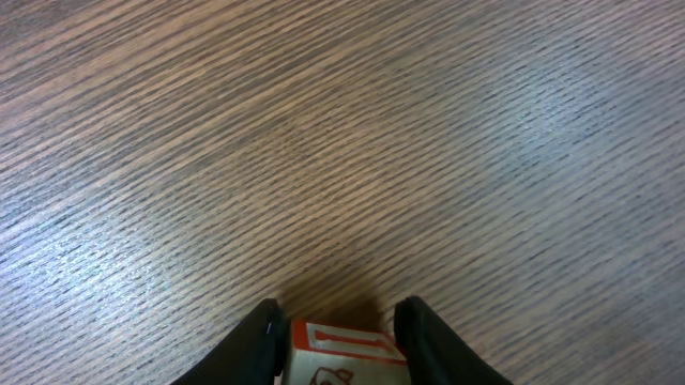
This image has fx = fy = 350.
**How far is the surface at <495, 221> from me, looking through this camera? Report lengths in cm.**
11 cm

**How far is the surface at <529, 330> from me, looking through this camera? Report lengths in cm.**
11 cm

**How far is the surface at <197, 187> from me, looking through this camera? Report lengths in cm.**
10 cm

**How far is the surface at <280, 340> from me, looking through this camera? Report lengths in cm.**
9 cm

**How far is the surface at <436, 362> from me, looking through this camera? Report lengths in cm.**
6 cm

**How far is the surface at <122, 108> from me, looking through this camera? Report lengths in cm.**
10 cm

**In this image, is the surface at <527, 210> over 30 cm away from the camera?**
No

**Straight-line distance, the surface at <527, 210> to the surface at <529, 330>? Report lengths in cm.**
4 cm

